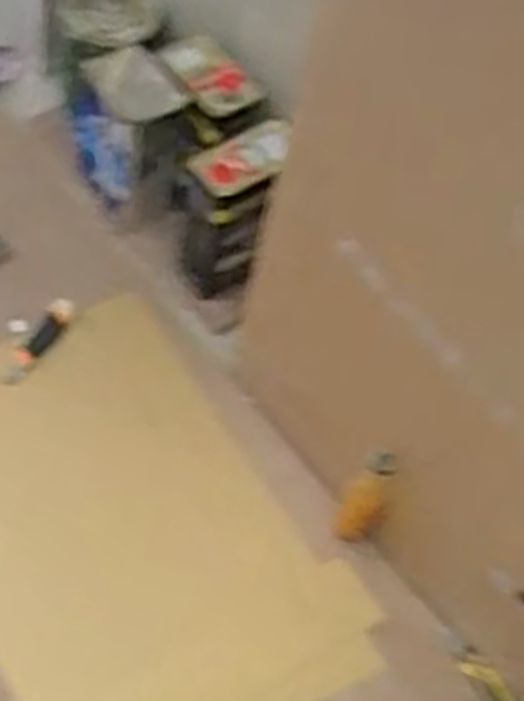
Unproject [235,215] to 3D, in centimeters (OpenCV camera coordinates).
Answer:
(-4.2, -19.0, 168.2)

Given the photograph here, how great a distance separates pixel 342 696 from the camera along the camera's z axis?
1506mm

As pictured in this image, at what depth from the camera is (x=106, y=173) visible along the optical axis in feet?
5.881

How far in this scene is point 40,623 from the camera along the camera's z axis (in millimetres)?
1495

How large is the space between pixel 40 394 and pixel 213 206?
374 mm

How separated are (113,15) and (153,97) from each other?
0.169m

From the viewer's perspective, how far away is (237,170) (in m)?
1.674

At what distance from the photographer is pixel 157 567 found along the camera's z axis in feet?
5.174

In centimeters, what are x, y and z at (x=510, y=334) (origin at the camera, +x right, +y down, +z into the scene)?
(25.7, -1.2, 123.4)

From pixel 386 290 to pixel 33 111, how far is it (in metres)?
0.845

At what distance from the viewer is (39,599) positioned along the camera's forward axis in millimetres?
1517

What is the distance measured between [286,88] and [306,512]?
1.959 feet

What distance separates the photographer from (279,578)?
62.40 inches

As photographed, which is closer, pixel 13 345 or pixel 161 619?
pixel 161 619

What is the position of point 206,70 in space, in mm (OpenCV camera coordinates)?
(-88, -407, 1751)

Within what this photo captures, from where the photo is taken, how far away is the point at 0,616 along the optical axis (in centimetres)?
148.9

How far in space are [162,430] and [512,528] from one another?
1.860ft

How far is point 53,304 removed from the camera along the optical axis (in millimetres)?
1741

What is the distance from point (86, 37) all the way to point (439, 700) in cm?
114.8
